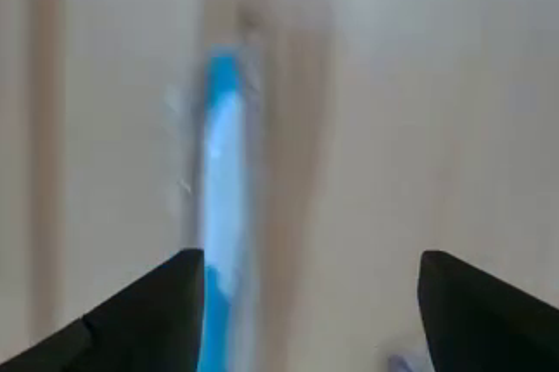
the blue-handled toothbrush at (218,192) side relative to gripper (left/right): left
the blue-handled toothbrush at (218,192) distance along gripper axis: 5.0 cm
